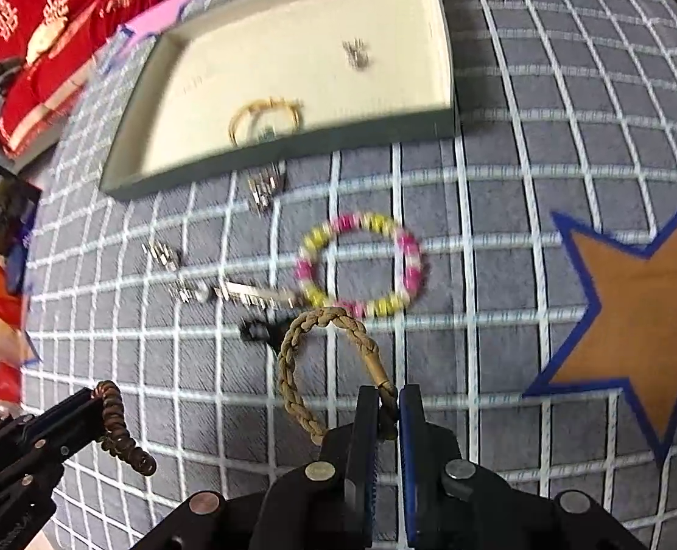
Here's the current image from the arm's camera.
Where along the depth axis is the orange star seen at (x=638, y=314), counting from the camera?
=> 0.160 meters.
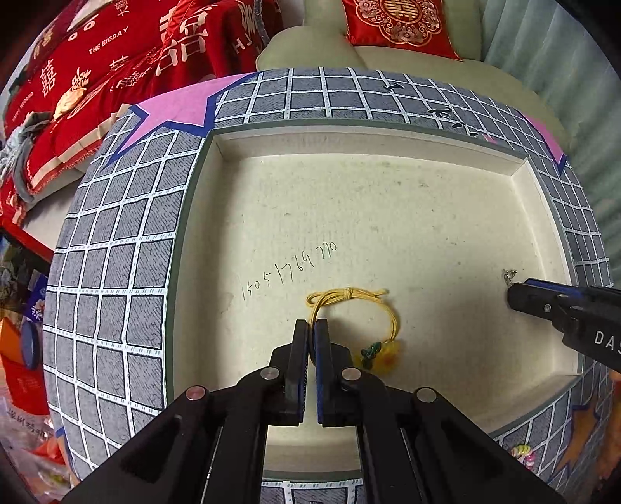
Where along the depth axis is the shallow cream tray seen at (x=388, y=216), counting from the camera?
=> 0.157 meters.
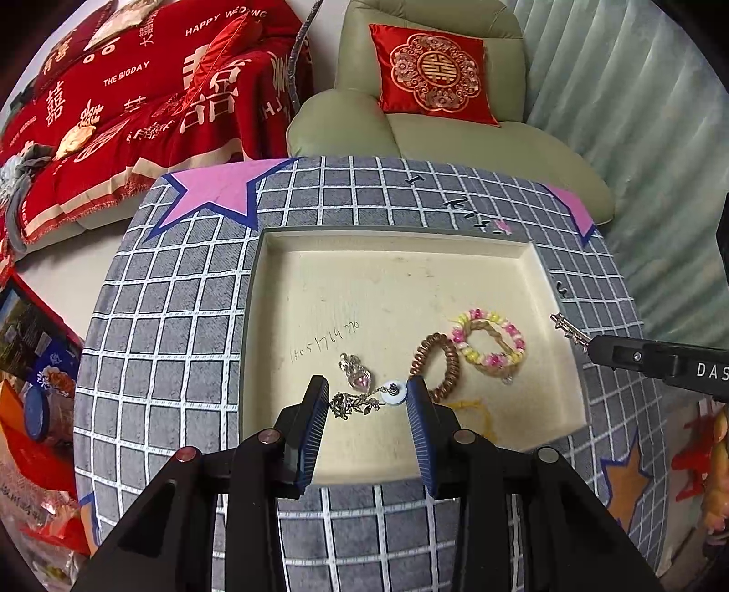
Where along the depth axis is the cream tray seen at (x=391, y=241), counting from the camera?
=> 0.273 meters.
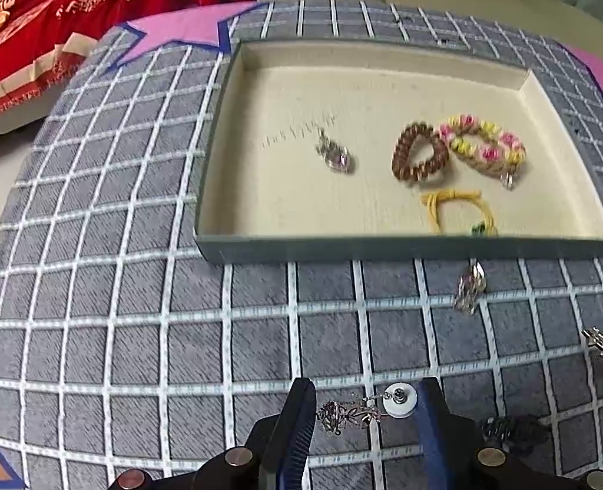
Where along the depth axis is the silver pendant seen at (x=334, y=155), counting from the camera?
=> 0.254 meters.
